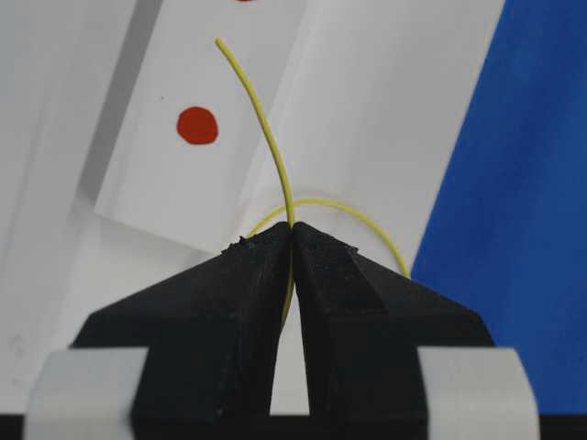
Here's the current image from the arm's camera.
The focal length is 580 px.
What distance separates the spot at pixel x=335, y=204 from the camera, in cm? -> ~26.8 centimetres
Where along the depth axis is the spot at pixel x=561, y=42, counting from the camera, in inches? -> ~10.9 inches
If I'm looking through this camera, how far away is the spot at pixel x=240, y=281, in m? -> ~0.096 metres
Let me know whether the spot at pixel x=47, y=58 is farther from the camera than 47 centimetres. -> no
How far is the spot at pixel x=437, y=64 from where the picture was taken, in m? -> ~0.267 metres
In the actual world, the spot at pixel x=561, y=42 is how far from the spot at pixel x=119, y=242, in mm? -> ~227 millimetres
